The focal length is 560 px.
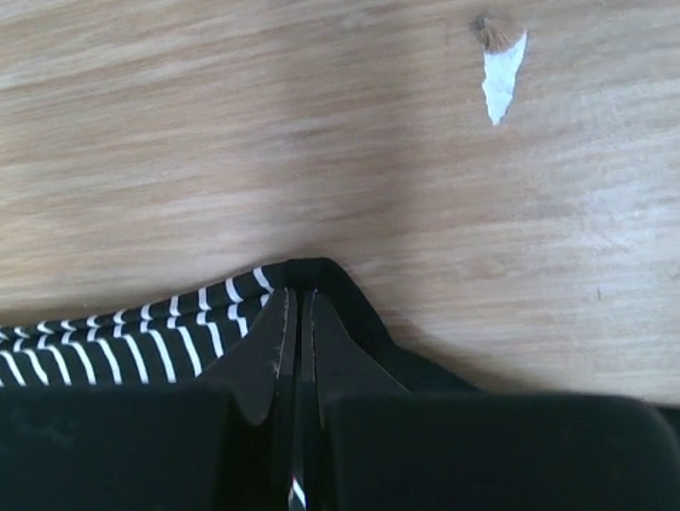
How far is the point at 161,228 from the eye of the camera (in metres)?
0.159

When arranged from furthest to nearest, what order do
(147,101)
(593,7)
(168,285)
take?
(168,285)
(147,101)
(593,7)

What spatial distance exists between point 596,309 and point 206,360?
0.359ft

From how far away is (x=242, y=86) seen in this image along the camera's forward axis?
0.457 feet

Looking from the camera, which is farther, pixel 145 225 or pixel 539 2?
pixel 145 225

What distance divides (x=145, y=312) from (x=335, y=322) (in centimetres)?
7.9

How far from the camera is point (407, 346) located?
158mm

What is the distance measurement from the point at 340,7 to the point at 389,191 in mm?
46

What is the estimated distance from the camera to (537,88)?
0.418 ft

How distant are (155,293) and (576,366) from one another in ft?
0.398

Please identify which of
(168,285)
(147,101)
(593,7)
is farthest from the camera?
(168,285)

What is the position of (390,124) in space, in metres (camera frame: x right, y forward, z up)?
(0.012, 0.136, 0.032)

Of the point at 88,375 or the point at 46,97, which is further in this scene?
the point at 88,375

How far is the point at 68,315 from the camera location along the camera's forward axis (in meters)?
0.178

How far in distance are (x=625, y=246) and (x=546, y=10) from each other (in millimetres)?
59

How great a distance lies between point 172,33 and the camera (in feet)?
0.450

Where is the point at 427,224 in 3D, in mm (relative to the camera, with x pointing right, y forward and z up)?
(22, 144, 8)

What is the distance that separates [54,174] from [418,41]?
0.361 feet

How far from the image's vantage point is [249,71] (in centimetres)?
13.7

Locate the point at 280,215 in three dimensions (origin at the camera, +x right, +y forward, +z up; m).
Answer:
(-0.016, 0.151, 0.011)

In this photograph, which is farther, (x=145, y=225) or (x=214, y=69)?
(x=145, y=225)

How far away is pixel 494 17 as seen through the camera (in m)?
0.123

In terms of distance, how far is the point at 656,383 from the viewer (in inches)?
5.87
